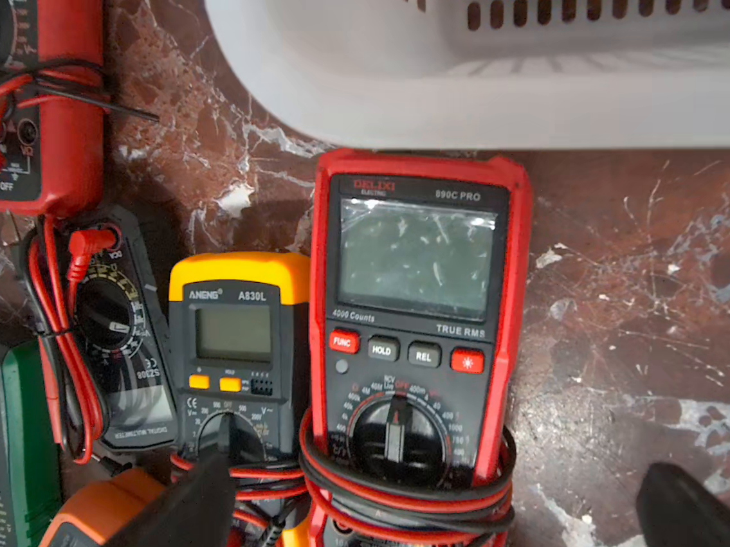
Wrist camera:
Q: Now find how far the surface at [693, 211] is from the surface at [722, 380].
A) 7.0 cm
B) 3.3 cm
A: A) 7.0 cm
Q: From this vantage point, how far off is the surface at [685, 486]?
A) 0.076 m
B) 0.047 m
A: A) 0.076 m
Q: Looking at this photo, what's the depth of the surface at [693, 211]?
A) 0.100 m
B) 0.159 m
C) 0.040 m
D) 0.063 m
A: B) 0.159 m
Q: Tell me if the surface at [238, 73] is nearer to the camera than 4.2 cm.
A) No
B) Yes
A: A) No
